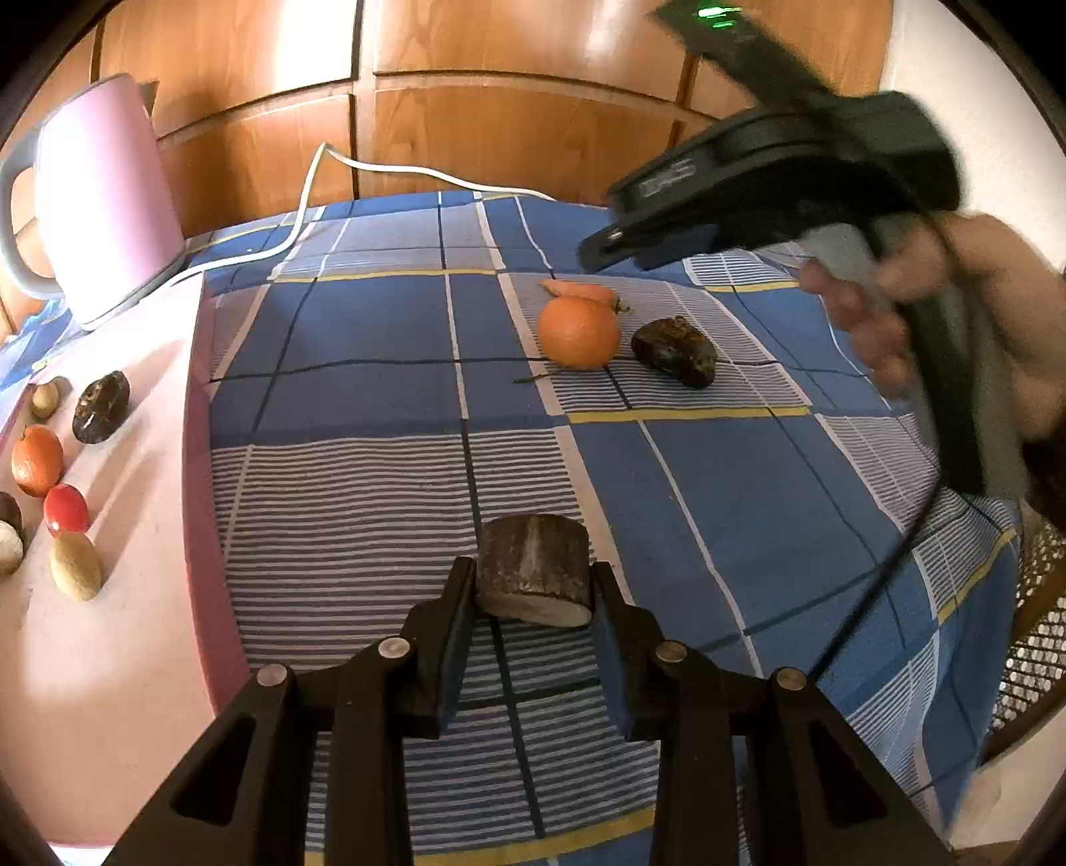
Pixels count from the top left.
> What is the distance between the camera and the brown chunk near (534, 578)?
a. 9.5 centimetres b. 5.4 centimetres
a
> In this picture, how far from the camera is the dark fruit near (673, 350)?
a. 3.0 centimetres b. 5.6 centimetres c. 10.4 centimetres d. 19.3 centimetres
d
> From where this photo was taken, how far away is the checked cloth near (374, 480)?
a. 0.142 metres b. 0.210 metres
a
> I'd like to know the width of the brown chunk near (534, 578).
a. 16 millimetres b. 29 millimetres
b
